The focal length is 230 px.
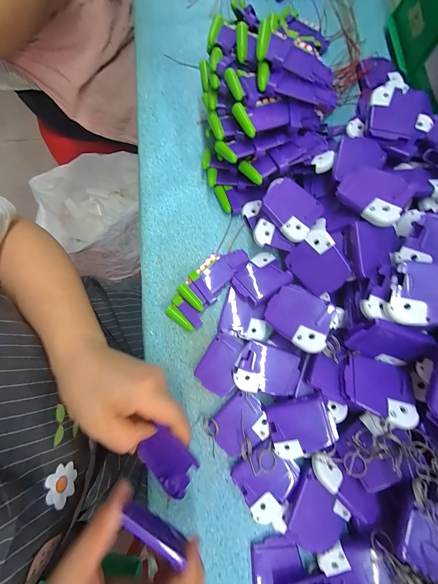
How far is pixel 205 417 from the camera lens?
25.4 cm

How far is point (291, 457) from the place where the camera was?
228mm

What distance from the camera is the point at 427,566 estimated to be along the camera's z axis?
18.5 centimetres

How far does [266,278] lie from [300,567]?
0.936ft

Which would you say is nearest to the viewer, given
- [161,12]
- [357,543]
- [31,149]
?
[357,543]

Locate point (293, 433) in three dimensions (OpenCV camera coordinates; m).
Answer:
(0.072, 0.137, 0.226)

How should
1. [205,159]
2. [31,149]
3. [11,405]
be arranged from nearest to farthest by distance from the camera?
[11,405]
[205,159]
[31,149]

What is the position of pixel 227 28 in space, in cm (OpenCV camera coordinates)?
(0.9, -29.8, 26.3)

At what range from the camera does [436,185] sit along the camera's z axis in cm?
22.7

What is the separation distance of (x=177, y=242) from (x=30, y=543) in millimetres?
293

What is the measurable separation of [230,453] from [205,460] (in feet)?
0.10

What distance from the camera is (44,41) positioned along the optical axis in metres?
0.45

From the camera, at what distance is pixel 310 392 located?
23.7 centimetres

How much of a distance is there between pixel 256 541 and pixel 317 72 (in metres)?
0.48

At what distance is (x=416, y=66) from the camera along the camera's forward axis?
315 millimetres

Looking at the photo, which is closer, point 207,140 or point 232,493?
point 232,493

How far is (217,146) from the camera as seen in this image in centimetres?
26.2

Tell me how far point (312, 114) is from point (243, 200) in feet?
0.38

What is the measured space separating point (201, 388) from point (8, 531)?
0.17 metres

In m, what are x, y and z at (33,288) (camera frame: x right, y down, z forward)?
(-0.185, -0.004, 0.233)

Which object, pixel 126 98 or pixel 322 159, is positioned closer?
pixel 322 159

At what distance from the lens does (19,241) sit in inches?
9.96
